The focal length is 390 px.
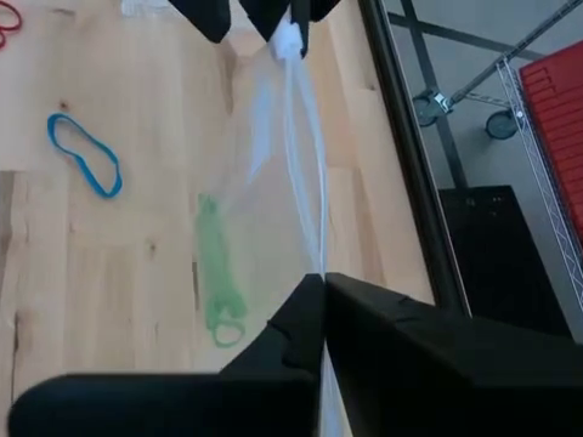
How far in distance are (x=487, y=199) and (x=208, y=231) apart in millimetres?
556

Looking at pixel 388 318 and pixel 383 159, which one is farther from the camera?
pixel 383 159

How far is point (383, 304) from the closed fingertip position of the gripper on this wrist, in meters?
0.031

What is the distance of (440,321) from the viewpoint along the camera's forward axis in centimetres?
6.7

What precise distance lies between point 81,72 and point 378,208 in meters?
0.291

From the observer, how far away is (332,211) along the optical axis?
0.371 metres

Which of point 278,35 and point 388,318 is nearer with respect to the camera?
point 388,318

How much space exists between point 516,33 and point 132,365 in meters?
2.564

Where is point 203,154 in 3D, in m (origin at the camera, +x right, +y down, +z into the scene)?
(-0.076, -0.055, 0.338)

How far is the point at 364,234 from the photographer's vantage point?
1.235 ft

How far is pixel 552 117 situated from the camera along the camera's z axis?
1.132 m

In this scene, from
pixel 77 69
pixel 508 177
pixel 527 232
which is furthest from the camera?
pixel 508 177

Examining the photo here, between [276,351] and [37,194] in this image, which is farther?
[37,194]

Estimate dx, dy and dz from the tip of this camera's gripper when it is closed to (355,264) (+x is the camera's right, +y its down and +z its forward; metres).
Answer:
(0.050, 0.022, 0.252)

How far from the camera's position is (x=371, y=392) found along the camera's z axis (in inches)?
2.65

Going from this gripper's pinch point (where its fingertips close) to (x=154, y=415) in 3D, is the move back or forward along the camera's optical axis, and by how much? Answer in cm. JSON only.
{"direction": "back", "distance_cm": 7.4}

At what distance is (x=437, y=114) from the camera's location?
146.0 cm

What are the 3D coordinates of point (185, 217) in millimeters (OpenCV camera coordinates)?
(-85, 0, 312)

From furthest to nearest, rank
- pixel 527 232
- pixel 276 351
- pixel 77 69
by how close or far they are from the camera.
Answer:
pixel 527 232 > pixel 77 69 > pixel 276 351

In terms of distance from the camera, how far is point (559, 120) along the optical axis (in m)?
1.119

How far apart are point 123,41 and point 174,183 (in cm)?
14.2

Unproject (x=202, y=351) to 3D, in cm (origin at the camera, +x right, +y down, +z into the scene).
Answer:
(-6.5, 9.6, 28.2)

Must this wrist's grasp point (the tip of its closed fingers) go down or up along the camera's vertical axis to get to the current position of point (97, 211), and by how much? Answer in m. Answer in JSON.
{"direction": "up", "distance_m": 0.024}

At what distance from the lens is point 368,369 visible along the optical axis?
0.068 metres

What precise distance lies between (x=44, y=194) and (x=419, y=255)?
33.1 cm

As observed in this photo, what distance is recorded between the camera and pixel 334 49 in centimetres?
45.0

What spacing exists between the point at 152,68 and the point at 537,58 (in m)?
1.325
